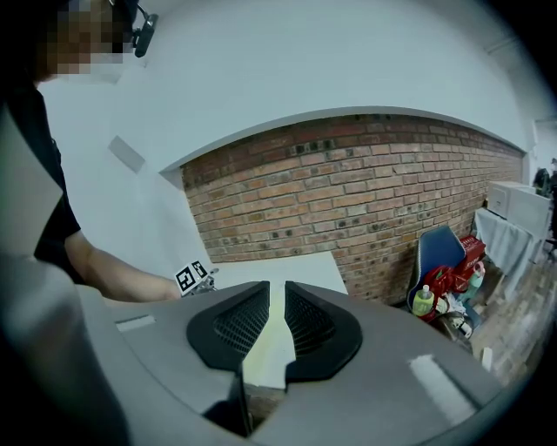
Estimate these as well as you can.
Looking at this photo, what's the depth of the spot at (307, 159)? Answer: 23.4 inches
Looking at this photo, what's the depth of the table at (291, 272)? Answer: 24.6 inches
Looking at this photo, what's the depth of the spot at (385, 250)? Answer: 26.3 inches
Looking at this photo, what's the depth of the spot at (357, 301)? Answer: 2.7 inches
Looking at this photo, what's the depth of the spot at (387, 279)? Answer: 28.7 inches
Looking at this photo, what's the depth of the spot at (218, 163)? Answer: 25.6 inches
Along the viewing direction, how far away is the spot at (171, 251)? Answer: 23.9 inches
